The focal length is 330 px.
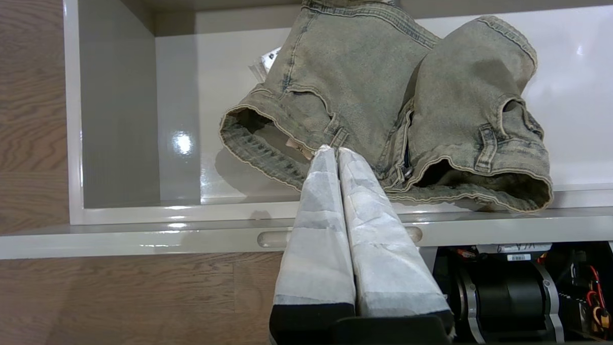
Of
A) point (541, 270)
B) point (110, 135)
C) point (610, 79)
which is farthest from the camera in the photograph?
point (541, 270)

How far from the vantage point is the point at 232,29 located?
17.39 inches

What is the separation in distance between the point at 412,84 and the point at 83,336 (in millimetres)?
937

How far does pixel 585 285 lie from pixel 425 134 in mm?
536

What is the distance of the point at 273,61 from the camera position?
408 mm

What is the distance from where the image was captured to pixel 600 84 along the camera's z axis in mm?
418

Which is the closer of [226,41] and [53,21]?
[226,41]

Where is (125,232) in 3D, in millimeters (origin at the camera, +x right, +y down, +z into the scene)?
(-133, 44, 240)

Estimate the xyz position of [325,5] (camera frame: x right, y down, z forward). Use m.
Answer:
(0.024, -0.205, 0.402)

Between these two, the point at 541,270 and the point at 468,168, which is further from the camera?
the point at 541,270

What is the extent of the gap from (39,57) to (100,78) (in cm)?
73.5

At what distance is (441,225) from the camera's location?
22.8 cm

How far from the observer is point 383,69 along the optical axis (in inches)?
15.18

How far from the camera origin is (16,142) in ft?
2.732

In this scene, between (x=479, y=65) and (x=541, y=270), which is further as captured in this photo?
(x=541, y=270)

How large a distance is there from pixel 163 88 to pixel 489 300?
632mm

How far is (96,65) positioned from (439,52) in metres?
0.359

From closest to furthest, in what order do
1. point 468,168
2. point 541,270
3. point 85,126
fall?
point 468,168 < point 85,126 < point 541,270

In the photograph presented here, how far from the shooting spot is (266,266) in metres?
0.788

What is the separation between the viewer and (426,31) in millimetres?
406

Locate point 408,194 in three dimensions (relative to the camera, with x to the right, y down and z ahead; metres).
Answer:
(0.087, 0.018, 0.277)

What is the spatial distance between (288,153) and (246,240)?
0.125 metres

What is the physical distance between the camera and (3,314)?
2.659 ft
